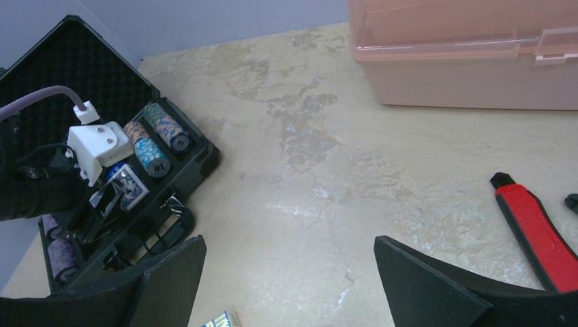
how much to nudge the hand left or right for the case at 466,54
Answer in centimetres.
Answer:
With respect to the gripper tips, the lateral displacement of the case at 466,54 is 17.4 centimetres right.
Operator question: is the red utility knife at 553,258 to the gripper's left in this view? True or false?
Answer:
false
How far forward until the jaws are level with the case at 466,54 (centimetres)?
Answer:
Projected onto the approach axis, the distance from the fingertips to the case at 466,54 comes to 20.1 centimetres.
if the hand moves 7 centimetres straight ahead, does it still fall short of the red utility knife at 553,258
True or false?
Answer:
false
